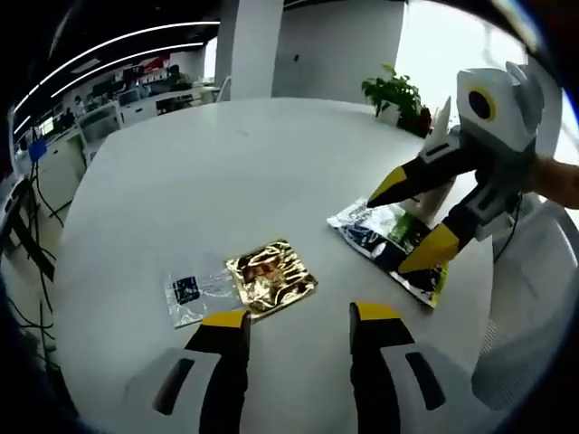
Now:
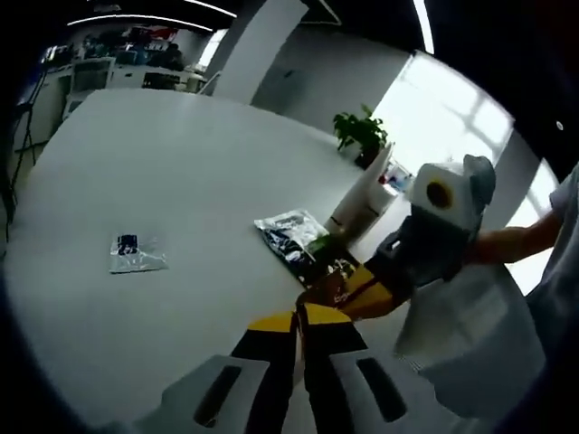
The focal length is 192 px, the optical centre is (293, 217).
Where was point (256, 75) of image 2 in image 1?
[266, 68]
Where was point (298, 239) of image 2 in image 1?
[377, 228]
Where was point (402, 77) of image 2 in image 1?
[406, 25]
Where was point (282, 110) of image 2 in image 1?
[304, 94]
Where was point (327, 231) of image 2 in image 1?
[403, 210]
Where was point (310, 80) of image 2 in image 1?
[321, 57]
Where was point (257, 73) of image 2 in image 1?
[266, 66]
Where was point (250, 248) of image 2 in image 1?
[331, 254]
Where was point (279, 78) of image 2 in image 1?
[289, 64]
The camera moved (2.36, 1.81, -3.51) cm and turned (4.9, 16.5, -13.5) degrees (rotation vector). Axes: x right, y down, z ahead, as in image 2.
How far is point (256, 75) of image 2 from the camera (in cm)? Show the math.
In image 1: (266, 68)
Lens distortion: too large to triangulate
Depth by eye ~ 228.2 cm
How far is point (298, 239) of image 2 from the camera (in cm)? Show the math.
In image 1: (377, 228)
Lens distortion: too large to triangulate
Depth by eye ~ 26.9 cm
